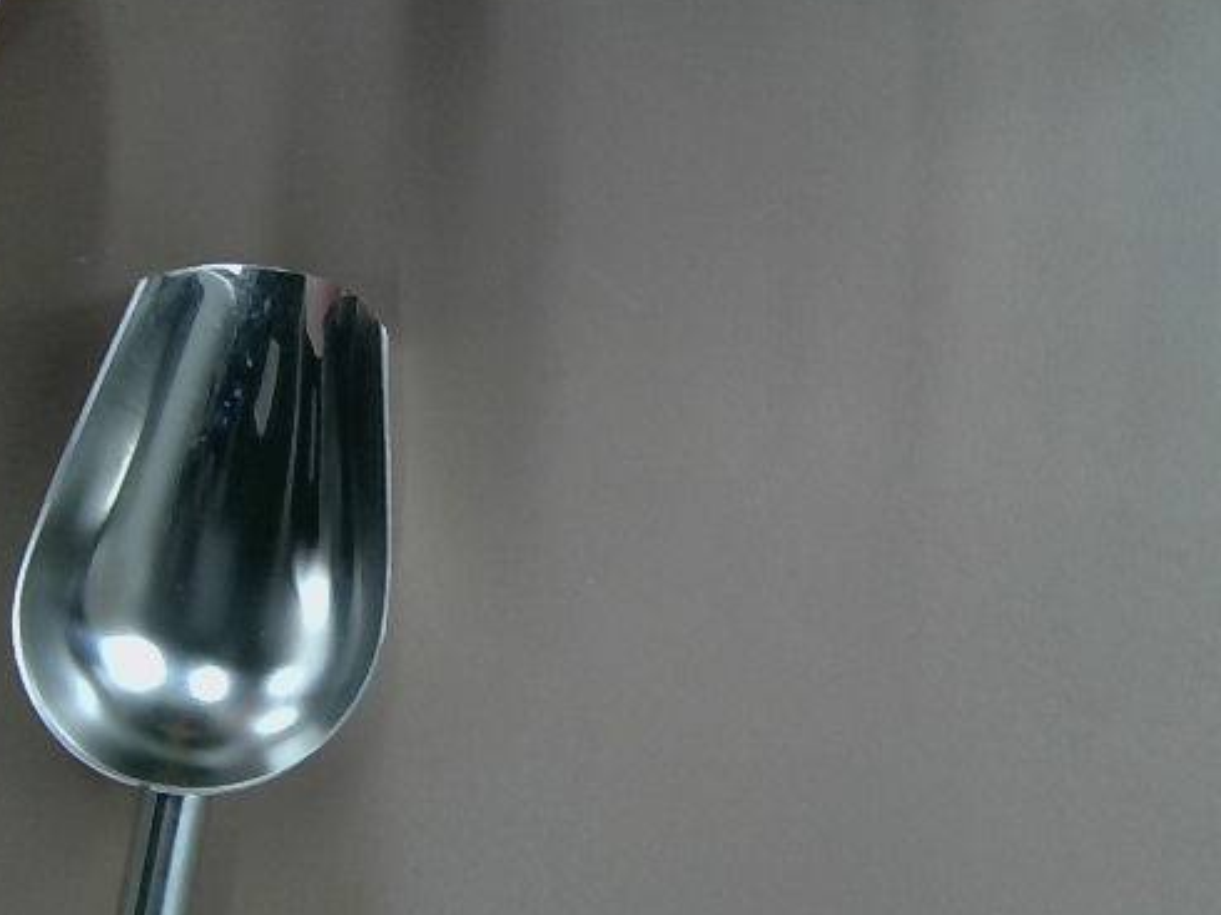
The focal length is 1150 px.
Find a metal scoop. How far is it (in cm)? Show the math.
Location: (200, 592)
Edge pixels: (13, 630), (319, 743)
Span in pixels = sqrt((319 - 13)**2 + (743 - 630)**2) = 326 px
Actual span ~ 8.6 cm
Depth = focal length * actual span / span in pixels = 1150 * 8.6 / 326 = 30.3 cm
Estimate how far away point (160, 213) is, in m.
0.337
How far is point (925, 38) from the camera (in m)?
0.341
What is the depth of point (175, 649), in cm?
30.5
